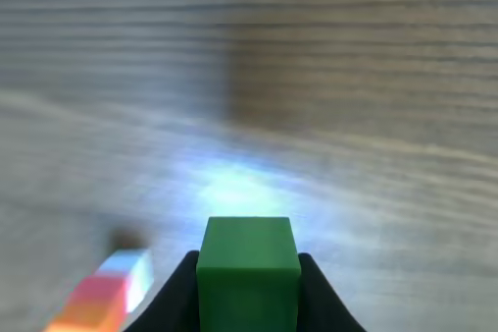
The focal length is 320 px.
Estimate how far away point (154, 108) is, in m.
0.20
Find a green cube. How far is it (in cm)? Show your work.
Location: (249, 265)
Edges: (197, 280), (298, 280)
Apparent span = 298 - 197 = 101 px
True span: about 2.6 cm
Depth = focal length * true span / apparent span = 320 * 2.6 / 101 = 8.2 cm
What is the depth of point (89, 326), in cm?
16.2
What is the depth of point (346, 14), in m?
0.18
